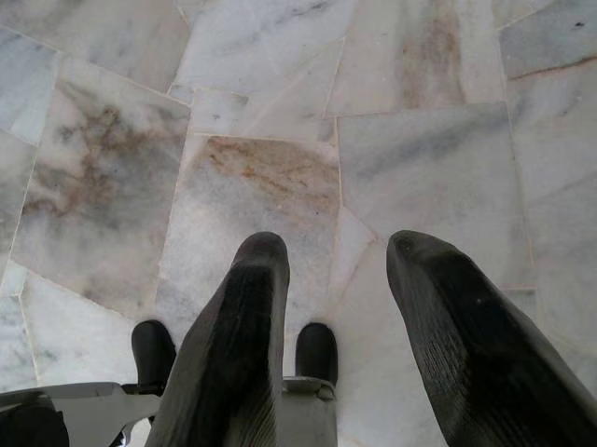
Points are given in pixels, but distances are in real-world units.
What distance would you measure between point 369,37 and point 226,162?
1.265ft

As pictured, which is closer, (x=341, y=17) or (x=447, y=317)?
(x=447, y=317)

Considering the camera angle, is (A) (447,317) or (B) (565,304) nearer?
(A) (447,317)

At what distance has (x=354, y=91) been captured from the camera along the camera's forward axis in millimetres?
739

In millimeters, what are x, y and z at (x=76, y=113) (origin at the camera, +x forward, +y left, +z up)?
(792, 467, 232)

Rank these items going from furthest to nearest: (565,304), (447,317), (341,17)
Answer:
(341,17)
(565,304)
(447,317)

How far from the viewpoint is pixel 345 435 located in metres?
0.635

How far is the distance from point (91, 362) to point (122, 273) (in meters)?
0.173

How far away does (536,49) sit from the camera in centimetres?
71.9

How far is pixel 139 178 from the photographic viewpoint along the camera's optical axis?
2.464 ft

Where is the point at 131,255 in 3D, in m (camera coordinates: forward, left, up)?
(0.726, 0.320, -0.064)

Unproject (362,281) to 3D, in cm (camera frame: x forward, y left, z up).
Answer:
(67.4, -11.7, -10.7)

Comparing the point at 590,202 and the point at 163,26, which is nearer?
the point at 590,202

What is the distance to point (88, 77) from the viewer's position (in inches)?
31.61

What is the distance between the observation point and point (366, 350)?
2.137ft

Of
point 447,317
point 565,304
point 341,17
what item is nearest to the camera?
point 447,317

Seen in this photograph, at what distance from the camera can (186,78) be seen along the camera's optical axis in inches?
30.60

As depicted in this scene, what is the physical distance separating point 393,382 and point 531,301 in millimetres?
278

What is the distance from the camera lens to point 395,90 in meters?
0.732

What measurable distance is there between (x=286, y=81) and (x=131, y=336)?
22.71 inches

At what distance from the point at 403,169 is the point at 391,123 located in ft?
0.314

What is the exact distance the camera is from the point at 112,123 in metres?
0.778

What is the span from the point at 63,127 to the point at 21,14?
30.8 cm
